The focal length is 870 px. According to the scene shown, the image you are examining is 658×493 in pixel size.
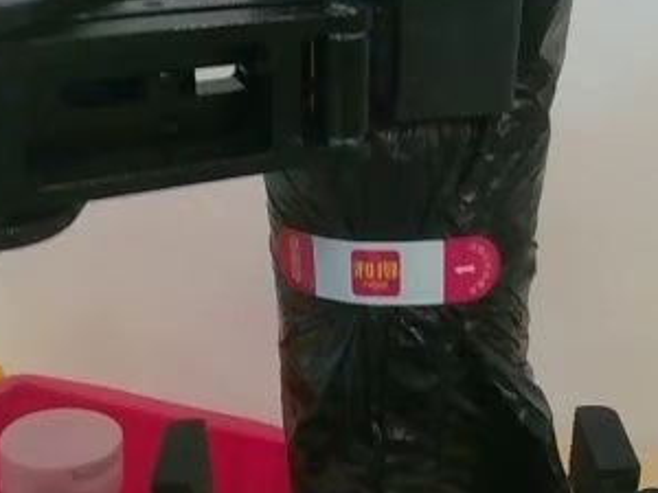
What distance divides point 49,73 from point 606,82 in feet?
1.222

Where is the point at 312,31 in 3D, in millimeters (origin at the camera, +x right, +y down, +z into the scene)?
(-2, -23, 92)

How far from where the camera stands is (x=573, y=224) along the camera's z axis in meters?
0.438

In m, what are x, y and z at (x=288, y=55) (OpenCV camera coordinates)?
(-0.004, -0.020, 0.093)

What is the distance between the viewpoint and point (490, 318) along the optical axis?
0.461 feet

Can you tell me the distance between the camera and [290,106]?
0.313 feet

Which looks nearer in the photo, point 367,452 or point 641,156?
point 367,452

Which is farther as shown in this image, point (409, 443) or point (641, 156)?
point (641, 156)

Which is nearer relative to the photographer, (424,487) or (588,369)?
(424,487)

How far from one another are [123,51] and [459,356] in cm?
7.9

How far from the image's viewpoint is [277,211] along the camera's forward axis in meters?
0.129

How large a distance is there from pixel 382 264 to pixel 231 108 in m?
0.034

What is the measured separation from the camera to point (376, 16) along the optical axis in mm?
104

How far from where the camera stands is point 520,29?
0.112 meters

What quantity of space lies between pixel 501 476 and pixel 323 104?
81 millimetres

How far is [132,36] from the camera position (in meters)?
0.086

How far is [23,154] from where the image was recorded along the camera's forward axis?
86mm
